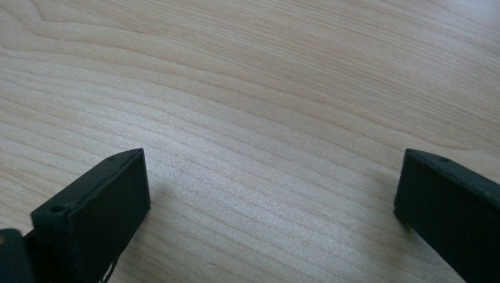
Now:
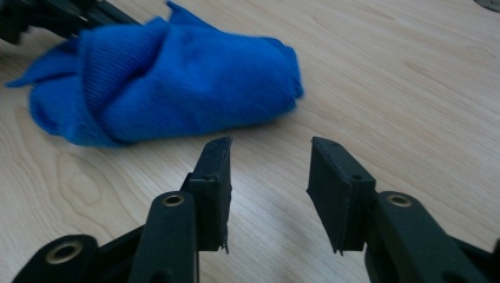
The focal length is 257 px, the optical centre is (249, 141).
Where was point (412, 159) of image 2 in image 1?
[243, 52]
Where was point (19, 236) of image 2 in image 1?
out of view
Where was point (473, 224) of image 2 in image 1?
[306, 103]
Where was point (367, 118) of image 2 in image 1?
[193, 20]
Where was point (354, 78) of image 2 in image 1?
out of view
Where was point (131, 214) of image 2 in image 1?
out of view
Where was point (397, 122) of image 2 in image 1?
[229, 16]
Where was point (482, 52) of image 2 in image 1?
out of view
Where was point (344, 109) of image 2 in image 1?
[166, 16]
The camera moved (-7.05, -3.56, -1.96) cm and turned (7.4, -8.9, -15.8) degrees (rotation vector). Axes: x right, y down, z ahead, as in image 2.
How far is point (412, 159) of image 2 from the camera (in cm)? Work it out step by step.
In image 1: (243, 52)
Lens distortion: small
Corrected for the turn = (243, 52) rotated by (-7.4, 8.9, 15.8) degrees = (302, 93)
Disparity in x = 302 − 412 = -110 px
Pixels from centre = 302 − 249 = 53 px
Depth = (focal length × move right − pixels from centre × move ahead) ÷ disparity = (257 × (-7.05) − 53 × (-1.96)) ÷ (-110) = (-1811.85 − (-103.88)) ÷ (-110) = -1707.97 ÷ (-110) = 15.5 cm
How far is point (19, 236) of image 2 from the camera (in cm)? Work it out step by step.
In image 1: out of view, so can't triangulate
Depth by eye ≈ 12.8 cm
